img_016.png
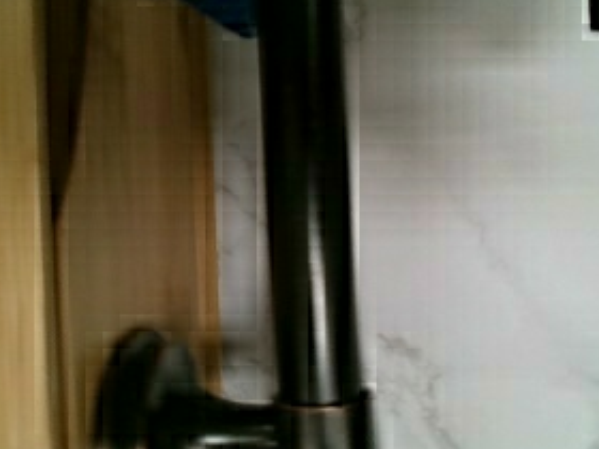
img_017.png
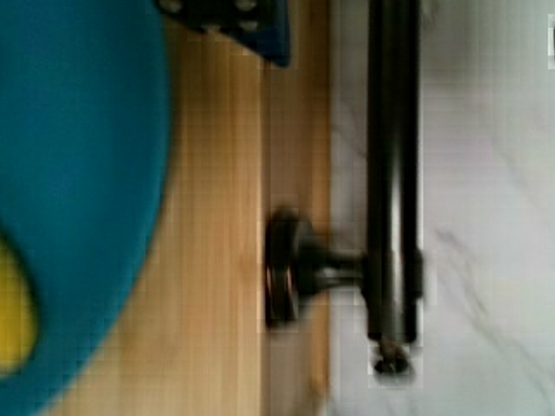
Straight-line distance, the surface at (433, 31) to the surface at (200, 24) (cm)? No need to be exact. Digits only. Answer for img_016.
8
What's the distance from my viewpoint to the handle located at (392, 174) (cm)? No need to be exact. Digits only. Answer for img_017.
21
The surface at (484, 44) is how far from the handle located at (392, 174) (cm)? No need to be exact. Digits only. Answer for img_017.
12
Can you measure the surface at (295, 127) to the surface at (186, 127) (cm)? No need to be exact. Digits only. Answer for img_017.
7
